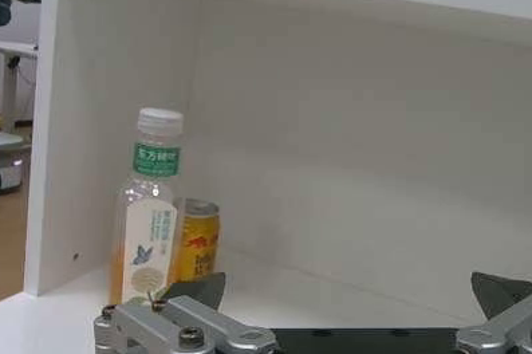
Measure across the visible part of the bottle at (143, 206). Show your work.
Real size: about 5.6 cm
Opposite edges: (117, 204), (178, 209)
Size in the image = sqrt((178 - 117)^2 + (209 - 204)^2) = 61 px
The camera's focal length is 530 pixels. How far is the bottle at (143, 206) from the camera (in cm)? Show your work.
Depth = focal length * real size / size in the image = 530 * 5.6 / 61 = 48.7 cm
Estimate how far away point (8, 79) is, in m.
3.40
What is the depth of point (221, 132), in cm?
70.0
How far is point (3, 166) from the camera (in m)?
2.74
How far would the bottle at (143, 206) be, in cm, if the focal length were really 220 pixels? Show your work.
Depth = focal length * real size / size in the image = 220 * 5.6 / 61 = 20.2 cm
